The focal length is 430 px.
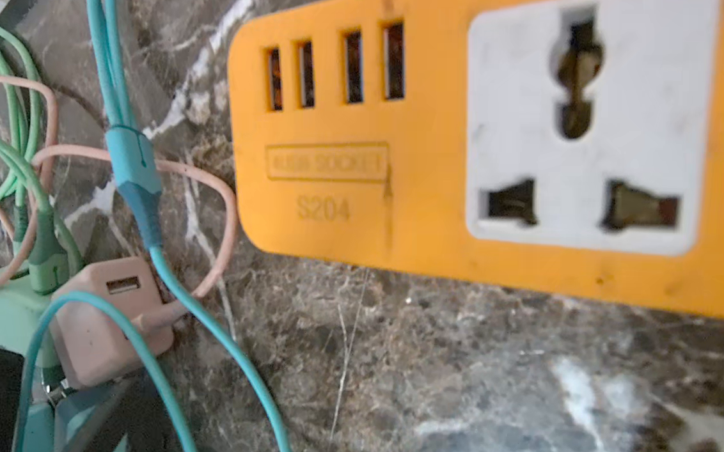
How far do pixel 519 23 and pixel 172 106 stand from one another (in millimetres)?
146

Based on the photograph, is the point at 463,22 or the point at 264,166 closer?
the point at 463,22

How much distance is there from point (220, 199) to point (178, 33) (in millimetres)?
58

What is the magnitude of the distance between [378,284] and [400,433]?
1.68 inches

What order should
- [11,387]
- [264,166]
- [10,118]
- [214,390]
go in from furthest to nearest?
[10,118]
[11,387]
[214,390]
[264,166]

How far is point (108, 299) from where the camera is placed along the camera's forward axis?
0.18 metres

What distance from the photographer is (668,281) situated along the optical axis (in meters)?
0.06

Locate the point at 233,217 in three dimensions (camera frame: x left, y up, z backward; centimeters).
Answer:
(4.3, 0.2, -15.5)

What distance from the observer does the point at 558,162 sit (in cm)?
6.5

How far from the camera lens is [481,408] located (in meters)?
0.11

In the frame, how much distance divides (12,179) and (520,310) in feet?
0.96

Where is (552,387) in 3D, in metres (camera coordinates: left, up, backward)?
(-0.046, -0.036, -0.096)

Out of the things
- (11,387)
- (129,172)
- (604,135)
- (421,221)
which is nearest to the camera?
(604,135)

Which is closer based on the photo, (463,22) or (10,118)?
(463,22)

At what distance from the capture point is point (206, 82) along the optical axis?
161 millimetres

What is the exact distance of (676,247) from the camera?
0.06 m

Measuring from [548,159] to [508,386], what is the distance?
61mm

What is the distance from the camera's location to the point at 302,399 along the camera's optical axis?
0.495 feet

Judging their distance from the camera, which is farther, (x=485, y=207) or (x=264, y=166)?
(x=264, y=166)

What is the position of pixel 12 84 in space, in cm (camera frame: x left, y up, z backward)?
(16.9, 6.5, -23.8)

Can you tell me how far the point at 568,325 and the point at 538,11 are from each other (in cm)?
6.2

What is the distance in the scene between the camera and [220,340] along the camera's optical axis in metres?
0.17

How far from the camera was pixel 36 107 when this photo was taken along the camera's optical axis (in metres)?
0.24
